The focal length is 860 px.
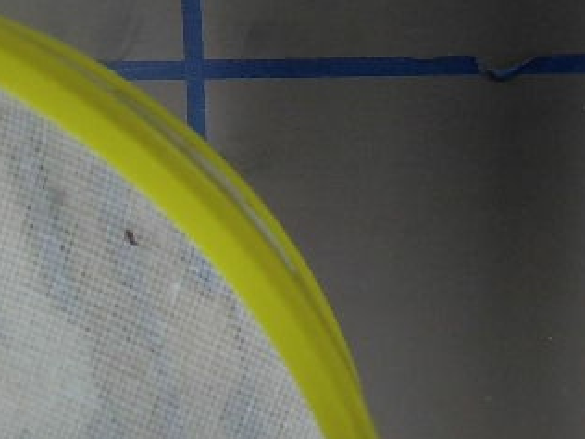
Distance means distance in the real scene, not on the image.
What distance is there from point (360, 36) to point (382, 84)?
28 millimetres

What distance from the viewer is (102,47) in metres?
0.471

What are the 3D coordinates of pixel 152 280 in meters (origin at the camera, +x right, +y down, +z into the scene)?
(-0.026, 0.011, 0.159)

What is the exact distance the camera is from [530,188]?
18.89 inches

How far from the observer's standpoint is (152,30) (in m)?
0.470

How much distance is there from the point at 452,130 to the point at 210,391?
34.2 cm

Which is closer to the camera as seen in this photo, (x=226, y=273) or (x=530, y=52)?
(x=226, y=273)

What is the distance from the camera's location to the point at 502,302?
1.607 feet

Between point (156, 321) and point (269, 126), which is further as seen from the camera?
point (269, 126)

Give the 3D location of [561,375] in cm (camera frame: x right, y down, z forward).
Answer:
(15.8, 9.1, 49.6)

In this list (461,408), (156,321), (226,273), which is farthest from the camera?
(461,408)

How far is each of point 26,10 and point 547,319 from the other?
334mm

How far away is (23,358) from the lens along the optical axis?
0.562ft

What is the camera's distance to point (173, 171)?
12.0 centimetres

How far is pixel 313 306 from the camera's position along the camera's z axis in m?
0.129

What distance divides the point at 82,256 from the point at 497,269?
360 mm

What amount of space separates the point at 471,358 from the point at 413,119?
142 mm

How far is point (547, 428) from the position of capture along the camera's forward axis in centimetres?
50.1

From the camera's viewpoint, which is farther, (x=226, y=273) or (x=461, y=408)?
(x=461, y=408)

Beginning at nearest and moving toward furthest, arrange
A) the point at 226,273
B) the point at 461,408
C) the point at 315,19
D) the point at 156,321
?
the point at 226,273, the point at 156,321, the point at 315,19, the point at 461,408

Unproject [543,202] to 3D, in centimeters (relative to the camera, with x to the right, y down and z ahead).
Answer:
(14.1, -0.9, 48.1)

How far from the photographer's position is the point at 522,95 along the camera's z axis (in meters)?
0.472

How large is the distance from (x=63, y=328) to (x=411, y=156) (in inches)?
13.14
